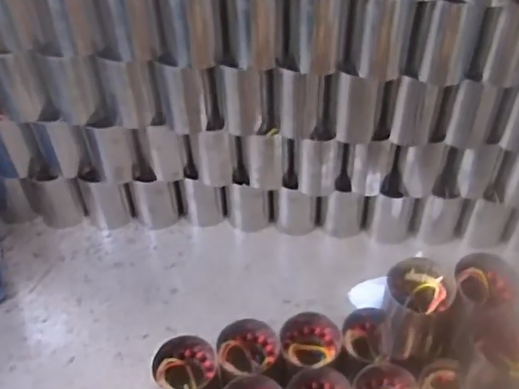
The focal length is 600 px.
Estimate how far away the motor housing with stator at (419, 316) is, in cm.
84.8
